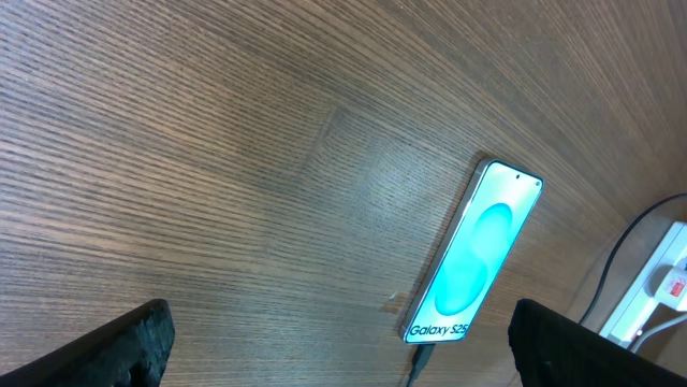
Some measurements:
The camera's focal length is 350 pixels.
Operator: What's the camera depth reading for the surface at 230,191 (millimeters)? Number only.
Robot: 156
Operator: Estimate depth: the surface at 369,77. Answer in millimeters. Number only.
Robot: 167
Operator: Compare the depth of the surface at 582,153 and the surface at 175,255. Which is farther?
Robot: surface at 582,153
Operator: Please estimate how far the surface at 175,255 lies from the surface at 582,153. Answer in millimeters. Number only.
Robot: 306
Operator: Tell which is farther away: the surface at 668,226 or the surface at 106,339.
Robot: surface at 668,226
